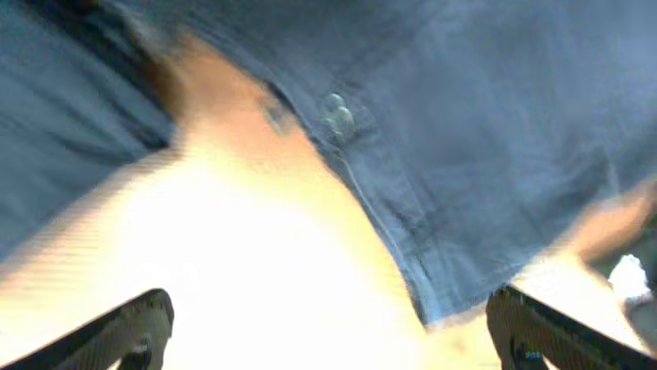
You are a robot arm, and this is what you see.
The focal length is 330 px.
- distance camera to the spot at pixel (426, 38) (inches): 9.8
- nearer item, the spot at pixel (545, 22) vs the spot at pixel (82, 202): spot at pixel (82, 202)
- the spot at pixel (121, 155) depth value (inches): 8.1
